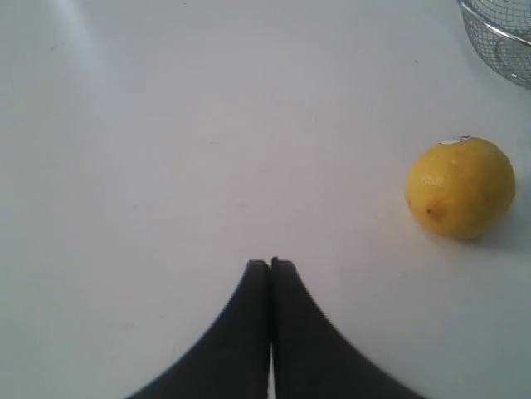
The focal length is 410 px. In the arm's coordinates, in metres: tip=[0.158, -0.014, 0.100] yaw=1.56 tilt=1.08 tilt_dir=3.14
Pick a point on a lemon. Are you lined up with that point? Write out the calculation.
Lemon: pixel (460, 186)
Going straight down, the gripper lands at: (269, 392)
Error right in the image ≈ 0.100 m
Error up in the image ≈ 0.086 m
Image right, in the arm's axes = (cos(yaw), sin(yaw)) = (cos(1.56), sin(1.56)) = (0.011, 1.000)
Image up, in the arm's axes = (-sin(yaw), cos(yaw)) = (-1.000, 0.011)
Move = error right × image right + error up × image up = 0.100 × (0.011, 1.000) + 0.086 × (-1.000, 0.011) = (-0.085, 0.101) m
New position = tip + move = (0.158, -0.014) + (-0.085, 0.101) = (0.073, 0.087) m
Distance to move = √((-0.085)² + 0.101²) = 0.132 m
Lined up (within 0.02 m)? 0.132 ≥ 0.02, so no
